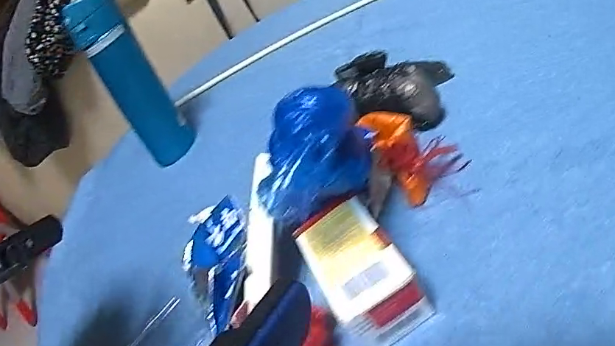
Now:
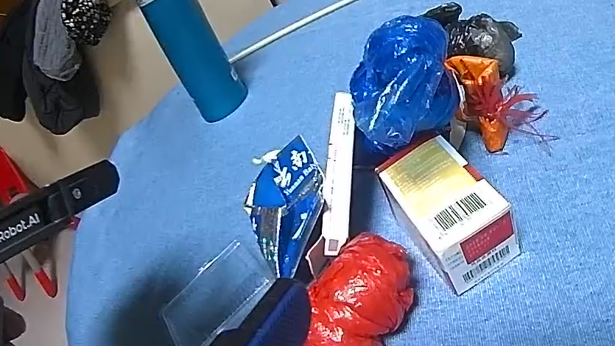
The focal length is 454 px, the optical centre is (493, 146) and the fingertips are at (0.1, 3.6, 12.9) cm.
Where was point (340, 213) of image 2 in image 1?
[260, 278]
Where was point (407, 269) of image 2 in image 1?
[326, 329]
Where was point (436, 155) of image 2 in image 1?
[349, 219]
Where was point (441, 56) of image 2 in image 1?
[345, 123]
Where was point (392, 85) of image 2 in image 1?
[287, 163]
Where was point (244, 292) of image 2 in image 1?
[188, 344]
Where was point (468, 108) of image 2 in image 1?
[387, 164]
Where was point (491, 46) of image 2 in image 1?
[413, 95]
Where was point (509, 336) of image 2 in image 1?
out of view
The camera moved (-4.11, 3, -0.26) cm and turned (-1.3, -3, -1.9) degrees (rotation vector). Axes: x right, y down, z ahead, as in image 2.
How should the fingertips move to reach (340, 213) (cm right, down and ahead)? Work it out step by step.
Same point in image 1: (260, 278)
Lens distortion: too large to triangulate
Estimated depth ≈ 25.7 cm
Right of the camera ≈ -9.1 cm
Down from the camera ≈ 3.9 cm
Offset = (right, down, depth) - fingertips = (-9.1, 3.9, 25.7) - (0.1, 3.6, 12.9) = (-9.2, 0.3, 12.8) cm
Would closing now pinch that exact spot? no
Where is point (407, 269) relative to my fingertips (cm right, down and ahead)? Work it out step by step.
Same point in image 1: (326, 329)
Lens distortion: too large to triangulate
Estimated depth ≈ 24.1 cm
Right of the camera ≈ -4.7 cm
Down from the camera ≈ 6.8 cm
Offset = (right, down, depth) - fingertips = (-4.7, 6.8, 24.1) - (0.1, 3.6, 12.9) = (-4.8, 3.2, 11.2) cm
Would closing now pinch that exact spot? no
